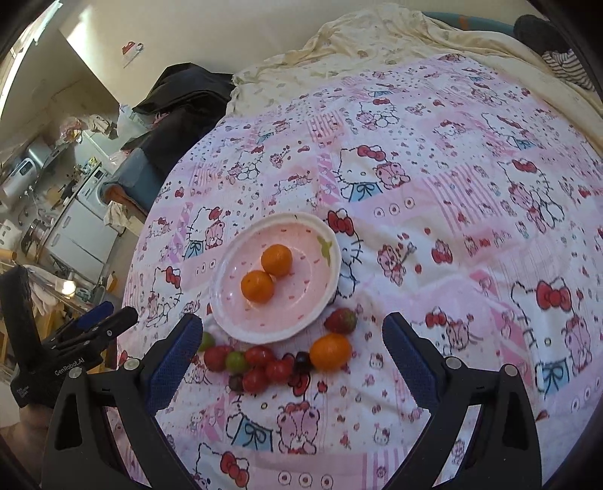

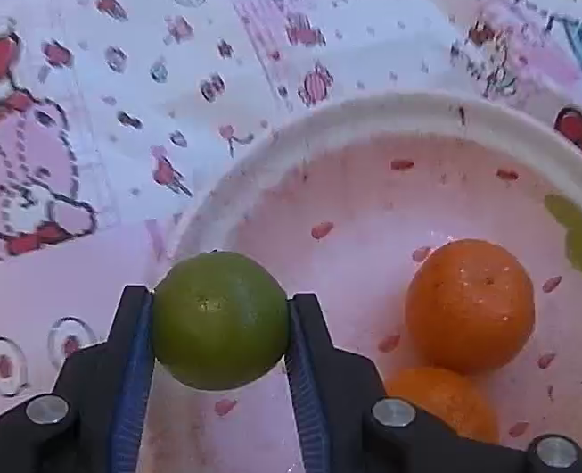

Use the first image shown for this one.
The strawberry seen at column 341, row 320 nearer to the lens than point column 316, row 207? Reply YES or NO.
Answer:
YES
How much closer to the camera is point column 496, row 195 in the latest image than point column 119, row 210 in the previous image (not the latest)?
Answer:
554 millimetres
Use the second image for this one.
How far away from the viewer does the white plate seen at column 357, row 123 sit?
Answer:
approx. 194 millimetres
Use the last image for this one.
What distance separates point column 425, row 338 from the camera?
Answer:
approx. 166 millimetres
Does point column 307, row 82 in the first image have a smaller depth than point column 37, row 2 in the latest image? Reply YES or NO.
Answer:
NO
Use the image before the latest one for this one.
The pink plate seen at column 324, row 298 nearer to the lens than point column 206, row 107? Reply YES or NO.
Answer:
YES
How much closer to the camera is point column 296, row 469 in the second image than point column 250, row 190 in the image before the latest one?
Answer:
296 millimetres
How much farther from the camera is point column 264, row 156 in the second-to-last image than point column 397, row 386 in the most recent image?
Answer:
359 millimetres
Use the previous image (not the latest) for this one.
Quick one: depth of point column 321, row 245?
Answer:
approx. 315 millimetres
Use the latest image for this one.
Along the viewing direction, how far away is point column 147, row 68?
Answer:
approx. 197 millimetres
